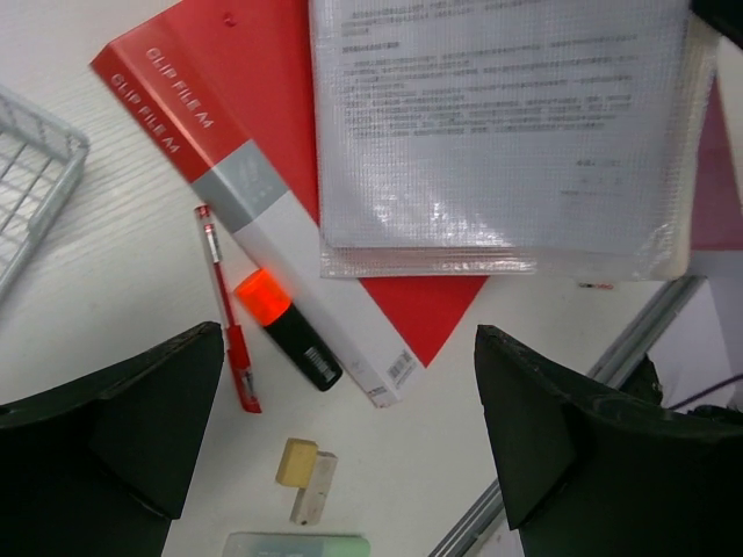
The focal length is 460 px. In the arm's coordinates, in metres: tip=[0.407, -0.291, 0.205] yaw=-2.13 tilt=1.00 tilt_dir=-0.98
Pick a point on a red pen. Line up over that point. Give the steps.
Red pen: pixel (238, 356)
Spot straight below the gripper: (209, 305)
Error right in the picture ~ 0.018 m
Error up in the picture ~ -0.036 m
Picture right, in the arm's axes = (cos(yaw), sin(yaw)) = (cos(-2.13), sin(-2.13)) = (-0.531, -0.848)
Picture up, in the arm's axes = (-sin(yaw), cos(yaw)) = (0.848, -0.531)
Move = error right * picture right + error up * picture up = 0.018 * (-0.531, -0.848) + (-0.036) * (0.848, -0.531) = (-0.040, 0.004) m
Goal = tip + move = (0.407, -0.291) + (-0.040, 0.004) = (0.367, -0.287) m
Length of the move = sqrt((-0.040)**2 + 0.004**2) = 0.040 m
Lined up before the move (within 0.02 m)? 0.040 >= 0.02, so no
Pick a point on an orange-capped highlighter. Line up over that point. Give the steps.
Orange-capped highlighter: pixel (264, 298)
Spot straight below the gripper: (209, 305)
Error right in the picture ~ 0.033 m
Error up in the picture ~ 0.004 m
Picture right, in the arm's axes = (cos(yaw), sin(yaw)) = (cos(-2.13), sin(-2.13)) = (-0.531, -0.848)
Picture up, in the arm's axes = (-sin(yaw), cos(yaw)) = (0.848, -0.531)
Move = error right * picture right + error up * picture up = 0.033 * (-0.531, -0.848) + 0.004 * (0.848, -0.531) = (-0.014, -0.030) m
Goal = tip + move = (0.407, -0.291) + (-0.014, -0.030) = (0.393, -0.321) m
Length of the move = sqrt((-0.014)**2 + (-0.030)**2) = 0.033 m
Lined up before the move (within 0.02 m)? 0.033 >= 0.02, so no
